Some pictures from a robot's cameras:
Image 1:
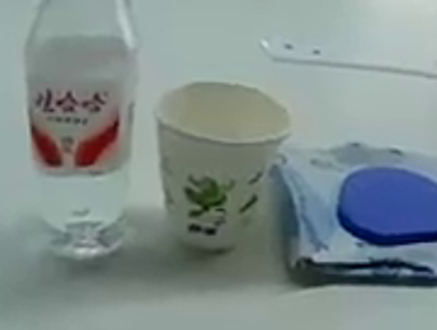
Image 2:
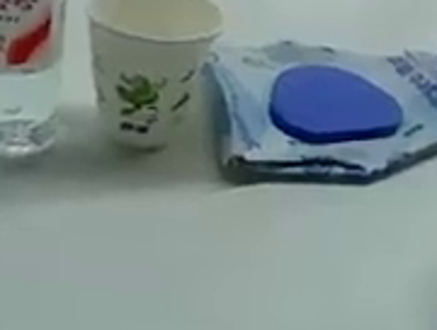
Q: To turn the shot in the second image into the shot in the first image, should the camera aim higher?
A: yes
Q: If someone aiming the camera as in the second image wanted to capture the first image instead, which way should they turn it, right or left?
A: left
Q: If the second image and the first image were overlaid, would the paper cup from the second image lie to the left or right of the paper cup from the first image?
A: left
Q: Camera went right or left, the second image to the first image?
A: left
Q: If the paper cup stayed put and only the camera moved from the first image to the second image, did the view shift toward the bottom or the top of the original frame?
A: the bottom
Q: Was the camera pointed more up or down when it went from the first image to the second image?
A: down
